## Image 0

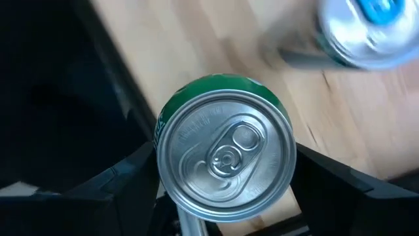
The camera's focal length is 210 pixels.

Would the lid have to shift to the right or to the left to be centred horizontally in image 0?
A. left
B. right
A. left
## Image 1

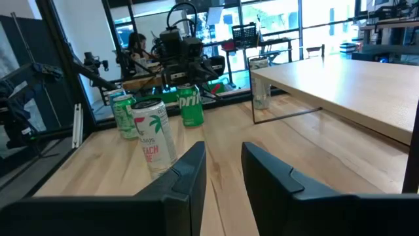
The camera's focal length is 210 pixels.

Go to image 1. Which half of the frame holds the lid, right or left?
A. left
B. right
A. left
